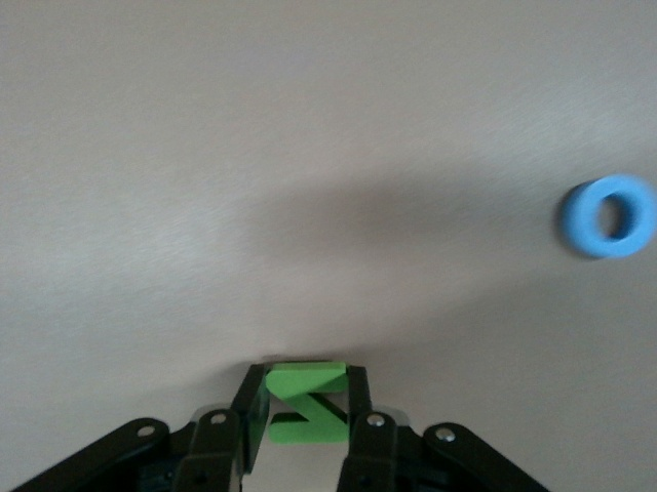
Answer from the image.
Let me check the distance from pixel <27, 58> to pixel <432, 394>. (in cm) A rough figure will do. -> Somewhere around 21 cm.
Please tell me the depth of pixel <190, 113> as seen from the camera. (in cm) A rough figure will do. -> The depth is 16 cm.
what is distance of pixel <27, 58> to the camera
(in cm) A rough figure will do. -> Roughly 15 cm.
